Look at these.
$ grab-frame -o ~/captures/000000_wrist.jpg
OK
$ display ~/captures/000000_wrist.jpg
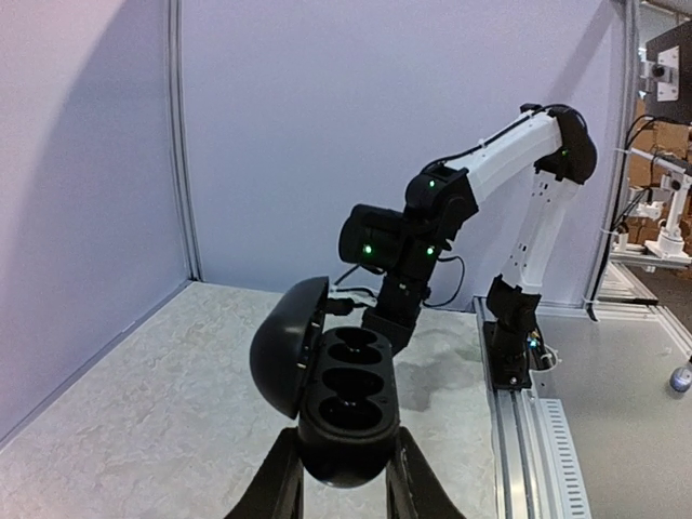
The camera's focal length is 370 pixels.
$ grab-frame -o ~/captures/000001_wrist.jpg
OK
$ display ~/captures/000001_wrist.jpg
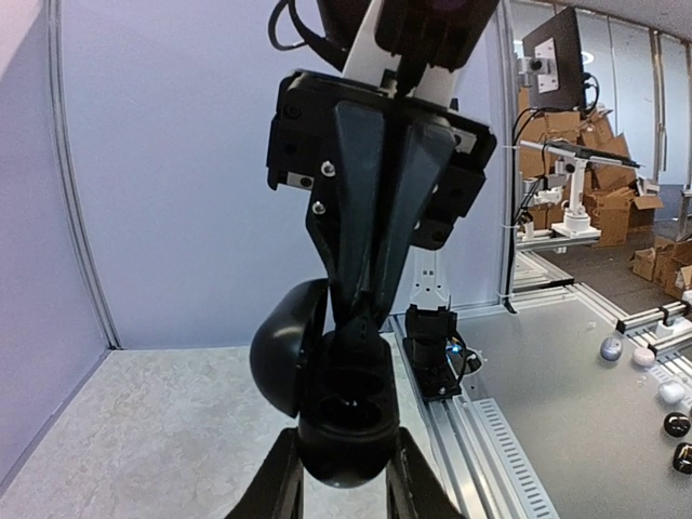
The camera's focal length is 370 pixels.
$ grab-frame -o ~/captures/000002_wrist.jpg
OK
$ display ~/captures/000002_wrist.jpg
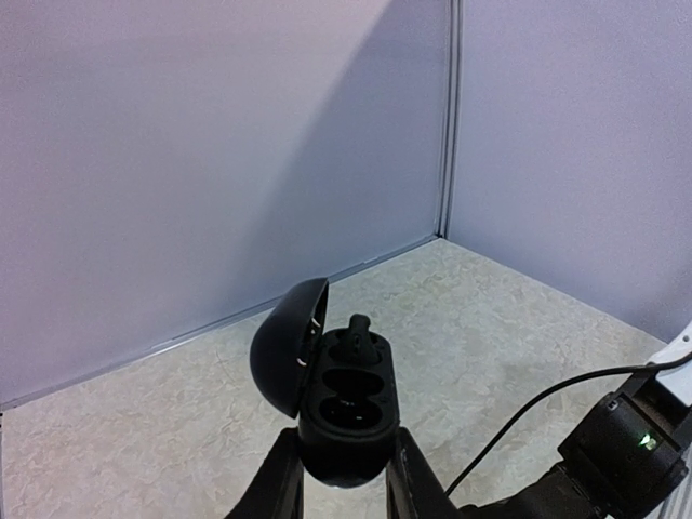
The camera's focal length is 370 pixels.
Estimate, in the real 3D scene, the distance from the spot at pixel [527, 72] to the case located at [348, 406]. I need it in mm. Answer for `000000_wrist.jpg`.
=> 764 mm.
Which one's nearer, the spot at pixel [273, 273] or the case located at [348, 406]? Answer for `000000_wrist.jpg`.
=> The case located at [348, 406].
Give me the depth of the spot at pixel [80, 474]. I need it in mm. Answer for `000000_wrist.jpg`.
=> 357 mm.
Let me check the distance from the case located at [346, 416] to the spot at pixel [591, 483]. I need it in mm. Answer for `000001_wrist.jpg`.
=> 504 mm.
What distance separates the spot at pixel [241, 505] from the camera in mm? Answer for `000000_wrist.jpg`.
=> 58 mm.
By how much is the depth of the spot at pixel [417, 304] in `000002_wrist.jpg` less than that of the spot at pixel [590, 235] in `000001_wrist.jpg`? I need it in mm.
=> 448 mm.
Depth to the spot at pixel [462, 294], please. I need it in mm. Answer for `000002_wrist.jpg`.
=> 756 mm.
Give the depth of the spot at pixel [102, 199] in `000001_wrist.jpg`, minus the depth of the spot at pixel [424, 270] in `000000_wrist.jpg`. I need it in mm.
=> 291 mm.
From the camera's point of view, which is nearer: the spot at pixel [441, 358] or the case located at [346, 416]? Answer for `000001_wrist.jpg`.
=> The case located at [346, 416].
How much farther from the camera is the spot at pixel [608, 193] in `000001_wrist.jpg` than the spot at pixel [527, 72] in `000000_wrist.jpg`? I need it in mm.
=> 2580 mm.
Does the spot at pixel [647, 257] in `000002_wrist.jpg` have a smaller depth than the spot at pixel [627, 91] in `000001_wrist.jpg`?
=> Yes.
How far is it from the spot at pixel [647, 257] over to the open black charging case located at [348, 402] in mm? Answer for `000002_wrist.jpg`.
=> 846 mm.
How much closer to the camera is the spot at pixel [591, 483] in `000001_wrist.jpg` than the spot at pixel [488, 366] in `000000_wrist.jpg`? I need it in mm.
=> 254 mm.
